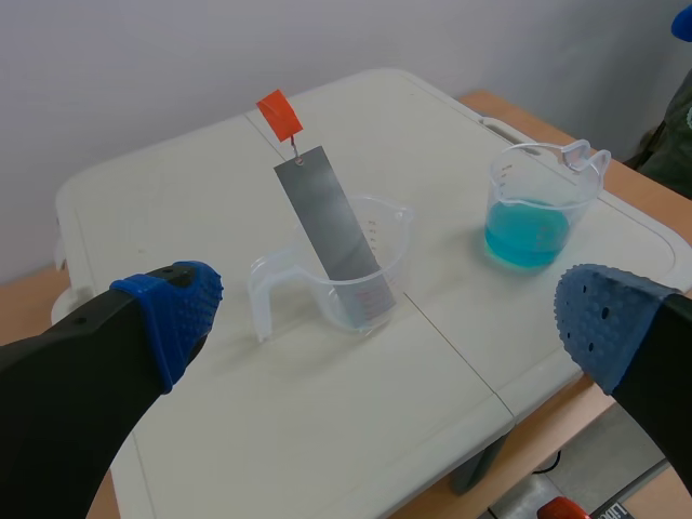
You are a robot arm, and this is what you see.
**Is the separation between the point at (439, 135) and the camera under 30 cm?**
no

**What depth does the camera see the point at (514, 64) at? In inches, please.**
40.7 in

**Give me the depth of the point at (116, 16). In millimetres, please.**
593 mm

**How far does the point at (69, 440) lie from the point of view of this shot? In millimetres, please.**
71 mm

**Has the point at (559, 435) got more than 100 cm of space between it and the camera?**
no

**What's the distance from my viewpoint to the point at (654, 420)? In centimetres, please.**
8.1 cm

